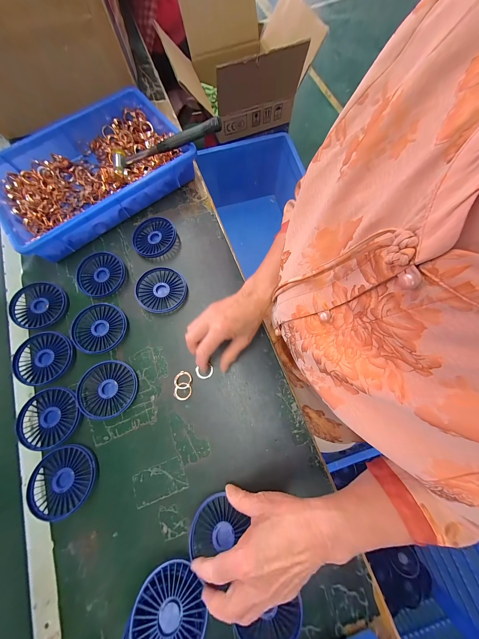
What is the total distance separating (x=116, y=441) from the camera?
1.035ft

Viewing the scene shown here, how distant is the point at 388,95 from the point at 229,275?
0.933 feet

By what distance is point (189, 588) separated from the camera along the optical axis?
0.252 metres

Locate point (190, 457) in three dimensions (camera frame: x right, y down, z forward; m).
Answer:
(-0.075, 0.211, 0.309)

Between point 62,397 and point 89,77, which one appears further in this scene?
point 89,77

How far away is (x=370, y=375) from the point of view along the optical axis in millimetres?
180

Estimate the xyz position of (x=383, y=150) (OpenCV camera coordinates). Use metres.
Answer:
(0.115, -0.135, 0.161)

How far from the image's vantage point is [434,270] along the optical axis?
129mm

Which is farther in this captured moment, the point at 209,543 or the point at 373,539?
the point at 209,543

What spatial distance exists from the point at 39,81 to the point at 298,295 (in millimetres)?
708

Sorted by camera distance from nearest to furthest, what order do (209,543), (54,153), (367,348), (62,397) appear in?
1. (367,348)
2. (209,543)
3. (62,397)
4. (54,153)

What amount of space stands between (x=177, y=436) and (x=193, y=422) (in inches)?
1.18

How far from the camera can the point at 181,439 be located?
1.036 feet

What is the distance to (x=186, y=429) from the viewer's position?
319mm

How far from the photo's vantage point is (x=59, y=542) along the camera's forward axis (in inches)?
11.18

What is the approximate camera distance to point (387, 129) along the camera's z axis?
155 millimetres

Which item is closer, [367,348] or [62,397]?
[367,348]

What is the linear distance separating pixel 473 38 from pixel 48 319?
0.557 m

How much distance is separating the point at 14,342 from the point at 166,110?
62.8 cm

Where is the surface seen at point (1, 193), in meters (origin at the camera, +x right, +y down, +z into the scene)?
(-0.478, -0.254, 0.408)

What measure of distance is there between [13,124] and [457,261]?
851mm

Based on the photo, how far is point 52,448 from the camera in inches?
11.73

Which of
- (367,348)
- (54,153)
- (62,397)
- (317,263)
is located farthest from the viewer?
(54,153)
